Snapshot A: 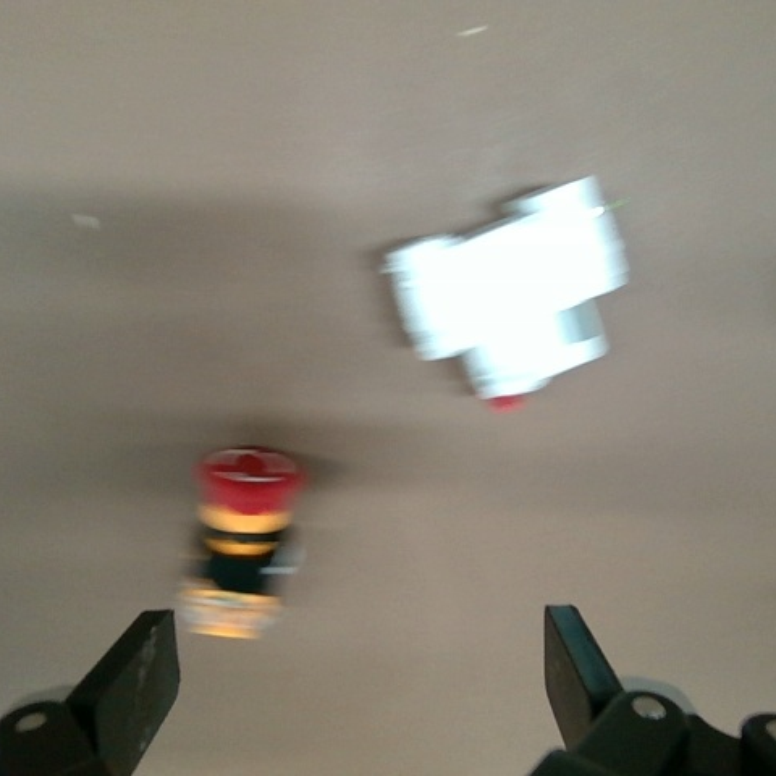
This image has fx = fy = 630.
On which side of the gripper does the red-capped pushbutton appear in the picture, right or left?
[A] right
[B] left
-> B
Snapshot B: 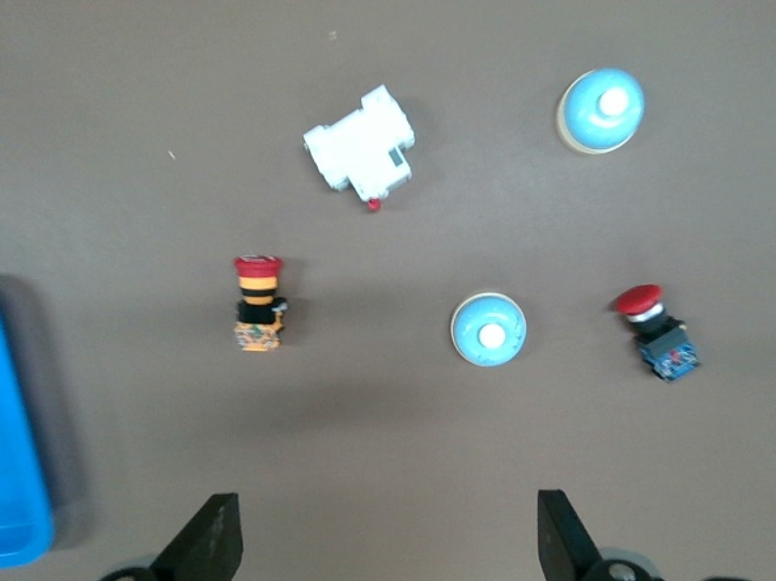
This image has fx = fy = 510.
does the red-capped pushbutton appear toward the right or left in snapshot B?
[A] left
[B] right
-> B
